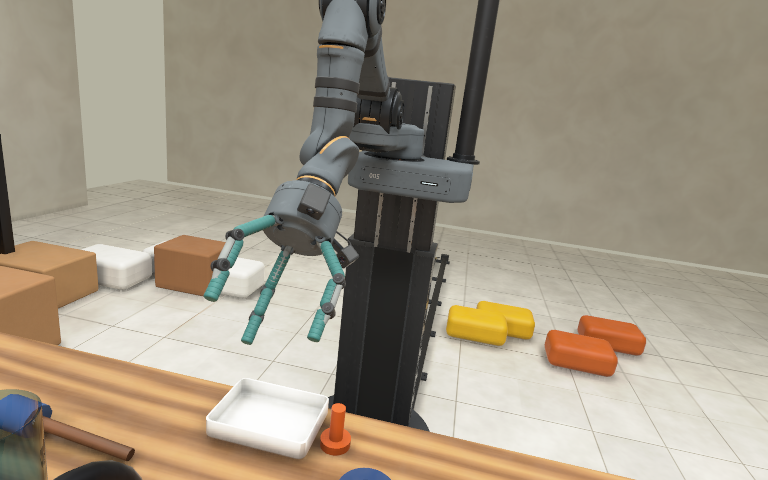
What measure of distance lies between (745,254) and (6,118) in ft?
23.176

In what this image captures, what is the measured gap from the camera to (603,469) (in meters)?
1.755

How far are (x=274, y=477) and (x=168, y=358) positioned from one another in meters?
1.808

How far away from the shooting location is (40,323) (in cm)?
201.8

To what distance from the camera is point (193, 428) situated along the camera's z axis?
64.8 cm

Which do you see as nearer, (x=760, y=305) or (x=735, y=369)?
(x=735, y=369)

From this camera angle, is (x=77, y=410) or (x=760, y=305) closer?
(x=77, y=410)

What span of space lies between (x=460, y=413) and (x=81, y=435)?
1664 millimetres

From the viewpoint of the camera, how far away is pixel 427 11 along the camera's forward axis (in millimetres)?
4824

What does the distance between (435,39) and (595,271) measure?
2.930 meters

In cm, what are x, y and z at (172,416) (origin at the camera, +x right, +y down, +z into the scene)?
(-31.4, 26.2, 66.7)

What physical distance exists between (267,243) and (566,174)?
3292 millimetres

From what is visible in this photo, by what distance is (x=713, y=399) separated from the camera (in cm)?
232.9

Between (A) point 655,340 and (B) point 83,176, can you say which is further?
(B) point 83,176

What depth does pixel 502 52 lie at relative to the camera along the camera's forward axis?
478.1 cm

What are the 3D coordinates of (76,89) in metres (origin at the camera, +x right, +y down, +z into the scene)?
(-2.827, -1.384, 4.134)

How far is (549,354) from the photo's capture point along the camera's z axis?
2.464 meters

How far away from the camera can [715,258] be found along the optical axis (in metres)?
4.883

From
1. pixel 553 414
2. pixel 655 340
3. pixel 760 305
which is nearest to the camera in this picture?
pixel 553 414

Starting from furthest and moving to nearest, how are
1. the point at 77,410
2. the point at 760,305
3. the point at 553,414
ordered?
1. the point at 760,305
2. the point at 553,414
3. the point at 77,410

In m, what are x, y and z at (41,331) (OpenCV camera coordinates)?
(-1.546, 0.413, 2.030)

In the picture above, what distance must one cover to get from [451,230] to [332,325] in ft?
9.129

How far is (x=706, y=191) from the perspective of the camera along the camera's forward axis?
15.530ft
